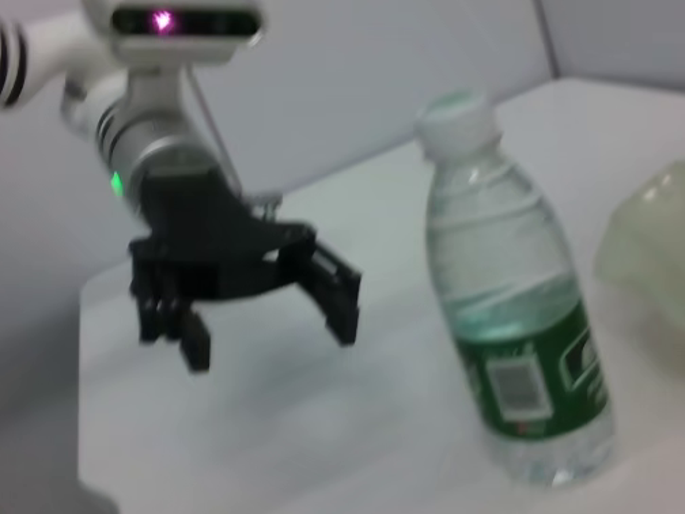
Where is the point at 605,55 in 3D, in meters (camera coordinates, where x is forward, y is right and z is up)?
(0.895, 0.284, 0.219)

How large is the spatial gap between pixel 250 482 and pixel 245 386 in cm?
10.5

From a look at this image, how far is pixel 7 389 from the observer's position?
0.91m

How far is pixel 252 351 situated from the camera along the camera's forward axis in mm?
593

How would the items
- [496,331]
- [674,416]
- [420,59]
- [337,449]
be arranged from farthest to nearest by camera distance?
[420,59], [337,449], [674,416], [496,331]

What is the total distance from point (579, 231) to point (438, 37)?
16.32 inches

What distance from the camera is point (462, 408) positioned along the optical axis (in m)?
0.45

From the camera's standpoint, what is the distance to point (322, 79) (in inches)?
35.64

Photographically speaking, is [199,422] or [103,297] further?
[103,297]

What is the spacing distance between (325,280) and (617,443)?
6.10 inches

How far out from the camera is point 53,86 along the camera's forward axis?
825 mm

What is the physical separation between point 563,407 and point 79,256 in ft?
2.15

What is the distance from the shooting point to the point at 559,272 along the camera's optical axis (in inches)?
13.58

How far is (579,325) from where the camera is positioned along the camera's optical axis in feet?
1.15

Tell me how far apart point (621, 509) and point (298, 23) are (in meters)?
0.66

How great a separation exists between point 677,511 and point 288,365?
0.28 m

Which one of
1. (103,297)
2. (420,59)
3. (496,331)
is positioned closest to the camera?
(496,331)

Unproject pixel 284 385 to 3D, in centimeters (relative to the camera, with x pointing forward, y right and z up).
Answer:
(53.4, -3.7, -8.3)

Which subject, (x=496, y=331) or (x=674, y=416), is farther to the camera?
(x=674, y=416)

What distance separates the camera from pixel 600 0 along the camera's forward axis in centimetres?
86.2

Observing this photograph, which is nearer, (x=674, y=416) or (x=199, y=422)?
(x=674, y=416)

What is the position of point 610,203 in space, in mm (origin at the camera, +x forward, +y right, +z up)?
(617, 200, 40)

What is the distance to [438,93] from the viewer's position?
37.42 inches
